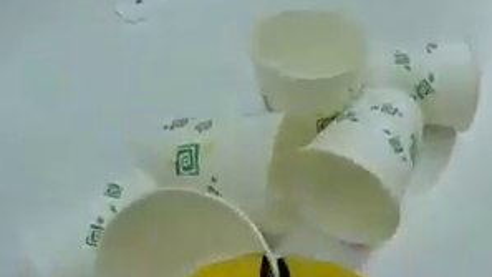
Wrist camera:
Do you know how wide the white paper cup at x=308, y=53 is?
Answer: 6.4cm.
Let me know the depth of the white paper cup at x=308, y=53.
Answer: 20.4cm.
